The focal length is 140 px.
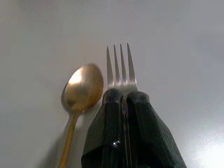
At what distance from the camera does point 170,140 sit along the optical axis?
0.06 m

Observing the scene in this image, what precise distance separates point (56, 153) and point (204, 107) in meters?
0.14

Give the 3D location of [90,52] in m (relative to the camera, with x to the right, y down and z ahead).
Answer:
(-0.033, -0.044, 0.200)

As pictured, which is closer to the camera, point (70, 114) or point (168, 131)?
point (168, 131)

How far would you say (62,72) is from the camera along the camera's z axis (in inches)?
6.86

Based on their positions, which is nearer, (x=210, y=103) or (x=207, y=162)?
(x=207, y=162)

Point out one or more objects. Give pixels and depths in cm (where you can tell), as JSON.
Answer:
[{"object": "gold-coloured spoon", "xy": [82, 91], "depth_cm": 14.3}, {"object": "silver fork", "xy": [124, 77]}]

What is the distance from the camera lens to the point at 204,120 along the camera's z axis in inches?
5.15

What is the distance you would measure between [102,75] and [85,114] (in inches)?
1.95

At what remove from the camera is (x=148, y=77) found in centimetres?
16.1

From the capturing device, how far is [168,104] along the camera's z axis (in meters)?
0.14

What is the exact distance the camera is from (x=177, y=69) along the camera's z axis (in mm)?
177

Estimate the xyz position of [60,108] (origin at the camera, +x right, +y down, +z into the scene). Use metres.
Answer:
(-0.053, 0.024, 0.143)

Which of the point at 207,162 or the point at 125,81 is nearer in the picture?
the point at 207,162

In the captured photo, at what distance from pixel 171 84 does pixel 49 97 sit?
0.14 m

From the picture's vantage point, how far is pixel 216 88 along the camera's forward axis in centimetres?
15.8

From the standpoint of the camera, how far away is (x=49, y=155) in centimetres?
11.3

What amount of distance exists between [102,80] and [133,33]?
11.9 centimetres
